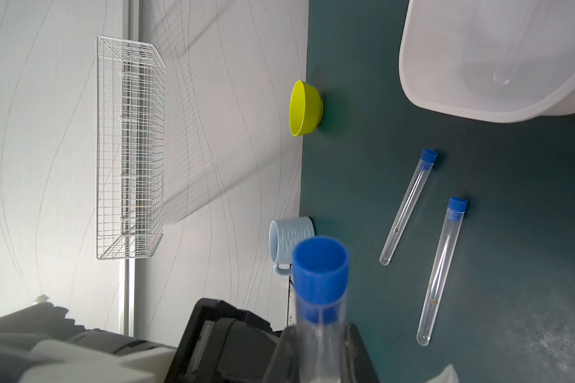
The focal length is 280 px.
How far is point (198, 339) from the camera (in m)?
0.131
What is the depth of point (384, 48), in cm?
40.7
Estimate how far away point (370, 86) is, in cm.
43.6
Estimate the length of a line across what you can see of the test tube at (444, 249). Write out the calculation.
Physical size ≈ 16.4 cm
Endpoints: (419, 343), (459, 198)
Size in pixels = √((459 - 419)² + (343 - 198)²) = 150 px
